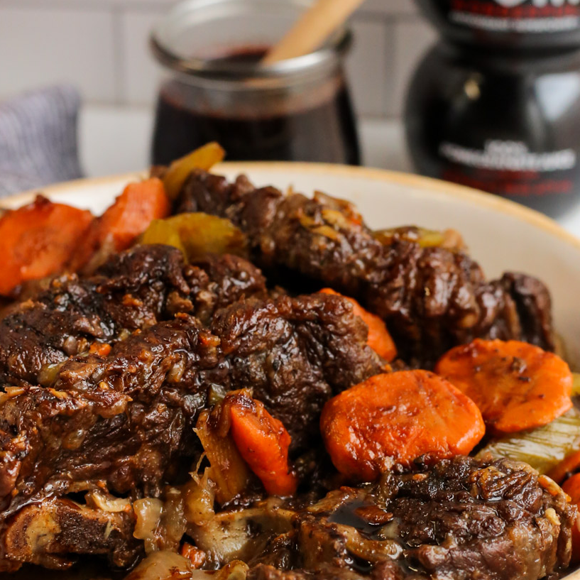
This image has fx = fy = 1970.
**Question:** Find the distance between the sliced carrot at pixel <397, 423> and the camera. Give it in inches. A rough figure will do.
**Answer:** about 22in

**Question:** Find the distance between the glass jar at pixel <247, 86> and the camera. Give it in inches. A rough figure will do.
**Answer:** about 28in

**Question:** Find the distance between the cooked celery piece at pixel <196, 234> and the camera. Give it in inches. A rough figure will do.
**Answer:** about 24in

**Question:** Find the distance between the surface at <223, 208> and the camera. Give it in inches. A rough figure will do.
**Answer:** about 24in

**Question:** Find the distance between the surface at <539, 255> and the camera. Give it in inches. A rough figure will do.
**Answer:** about 25in

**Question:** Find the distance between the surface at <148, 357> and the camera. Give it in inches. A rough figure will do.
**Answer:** about 21in

